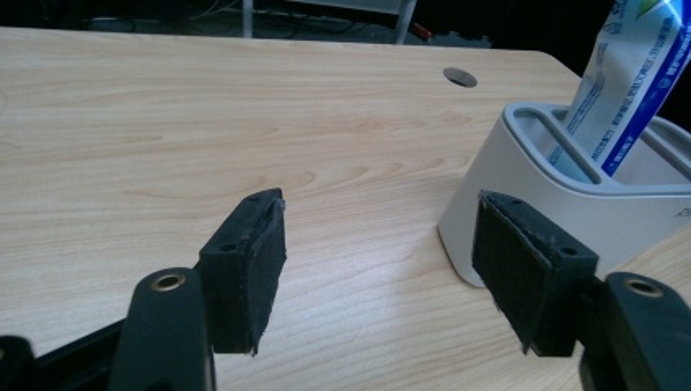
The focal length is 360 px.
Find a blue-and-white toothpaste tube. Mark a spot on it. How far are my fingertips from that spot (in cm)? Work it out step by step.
Where the fingertips would meet: at (375, 219), depth ≈ 11.4 cm
Blue-and-white toothpaste tube: at (639, 59), depth ≈ 18.2 cm
Forward = object depth - fingertip depth = 18.2 - 11.4 = 6.8 cm
Right of the fingertips ≈ 14.3 cm
Down from the fingertips ≈ -7.8 cm
Total distance = √(forward² + right² + down²) = √(6.8² + 14.3² + (-7.8)²) = 17.7 cm
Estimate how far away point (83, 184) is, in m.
0.25
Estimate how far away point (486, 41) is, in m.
2.29
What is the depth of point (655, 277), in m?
0.31
